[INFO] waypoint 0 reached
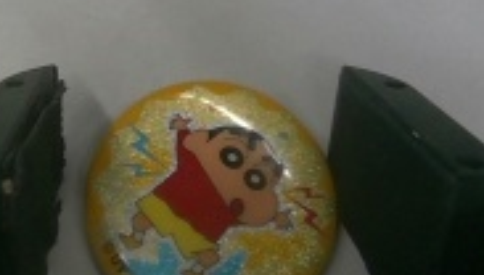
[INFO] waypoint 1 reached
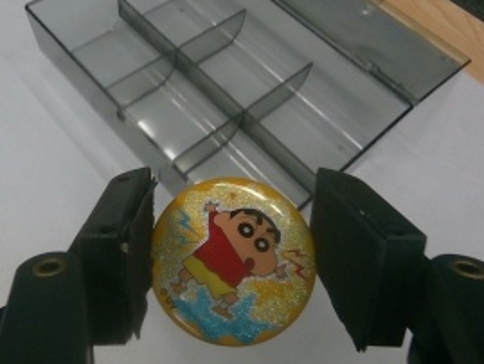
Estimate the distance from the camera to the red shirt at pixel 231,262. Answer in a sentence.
I'd estimate 85 mm.
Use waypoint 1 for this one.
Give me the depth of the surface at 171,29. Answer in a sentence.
It's about 272 mm away.
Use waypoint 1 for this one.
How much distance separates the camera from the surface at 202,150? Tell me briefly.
Maybe 216 mm.
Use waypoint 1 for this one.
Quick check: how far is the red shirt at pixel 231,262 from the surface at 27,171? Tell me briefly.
Straight line: 169 mm.
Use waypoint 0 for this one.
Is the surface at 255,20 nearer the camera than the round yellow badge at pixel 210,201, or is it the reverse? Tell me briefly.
The round yellow badge at pixel 210,201, I think.
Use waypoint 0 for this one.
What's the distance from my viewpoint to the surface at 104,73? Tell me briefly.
Approximately 113 mm.
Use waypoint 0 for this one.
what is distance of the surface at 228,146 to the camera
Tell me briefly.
Close to 105 mm.
